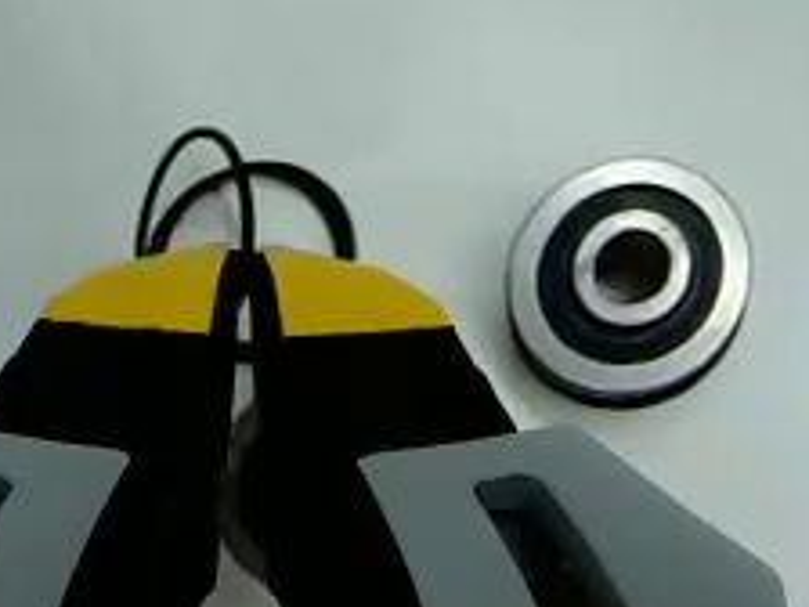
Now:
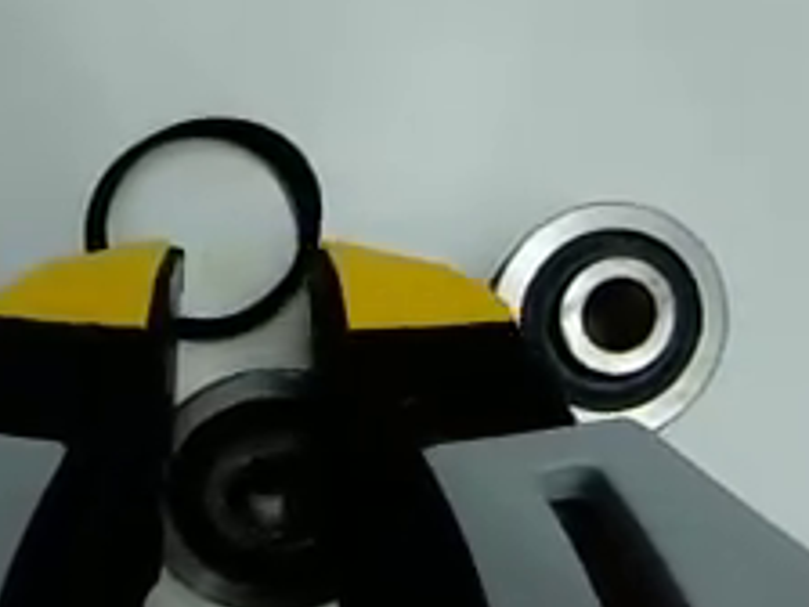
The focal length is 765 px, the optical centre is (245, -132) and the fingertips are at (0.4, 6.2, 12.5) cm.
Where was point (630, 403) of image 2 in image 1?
[654, 354]
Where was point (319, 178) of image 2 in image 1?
[340, 196]
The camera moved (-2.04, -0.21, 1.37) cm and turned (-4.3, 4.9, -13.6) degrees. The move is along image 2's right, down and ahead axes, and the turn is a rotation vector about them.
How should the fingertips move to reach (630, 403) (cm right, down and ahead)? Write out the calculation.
Same point in image 1: (654, 354)
Lens distortion: too large to triangulate
Depth by eye ≈ 8.4 cm
Right of the camera ≈ 5.8 cm
Down from the camera ≈ 8.1 cm
From the fingertips = (right, down, depth) − fingertips = (5.8, 8.1, 8.4) − (0.4, 6.2, 12.5) = (5.4, 1.9, -4.1) cm
Between the fingers? no
